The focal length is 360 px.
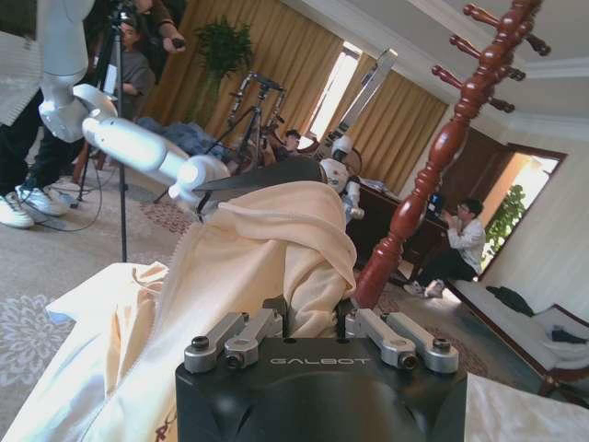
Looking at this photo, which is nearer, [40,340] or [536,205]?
[40,340]

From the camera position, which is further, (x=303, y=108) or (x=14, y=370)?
(x=303, y=108)

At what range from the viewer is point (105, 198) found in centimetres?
242.4

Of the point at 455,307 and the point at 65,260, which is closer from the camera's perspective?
the point at 65,260

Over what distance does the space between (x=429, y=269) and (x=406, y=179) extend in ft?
7.226

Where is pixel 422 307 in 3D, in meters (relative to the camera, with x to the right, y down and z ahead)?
(1.344, 0.844, 3.642)

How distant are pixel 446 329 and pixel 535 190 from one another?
7.539 feet

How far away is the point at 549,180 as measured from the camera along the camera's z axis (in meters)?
4.155

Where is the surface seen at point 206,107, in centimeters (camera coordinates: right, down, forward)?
(-104.2, -145.4, 448.1)

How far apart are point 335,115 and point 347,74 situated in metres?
0.599

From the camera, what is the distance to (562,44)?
307.8 centimetres

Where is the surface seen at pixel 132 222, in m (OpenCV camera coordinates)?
(-1.013, -0.010, 2.315)

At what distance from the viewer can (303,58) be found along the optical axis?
4906 mm

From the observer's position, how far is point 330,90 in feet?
17.012

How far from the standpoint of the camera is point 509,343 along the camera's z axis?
120.31 inches

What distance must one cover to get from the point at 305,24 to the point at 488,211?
3595 millimetres

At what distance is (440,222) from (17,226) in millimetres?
3494

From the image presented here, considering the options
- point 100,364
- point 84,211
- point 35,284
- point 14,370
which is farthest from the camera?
point 84,211

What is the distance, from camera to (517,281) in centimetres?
403.6

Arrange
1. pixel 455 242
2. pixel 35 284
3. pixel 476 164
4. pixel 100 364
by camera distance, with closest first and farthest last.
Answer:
pixel 100 364 < pixel 35 284 < pixel 455 242 < pixel 476 164

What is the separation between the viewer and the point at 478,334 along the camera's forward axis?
11.992ft

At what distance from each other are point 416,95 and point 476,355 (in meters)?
3.818

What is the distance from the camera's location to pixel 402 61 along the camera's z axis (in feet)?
14.583
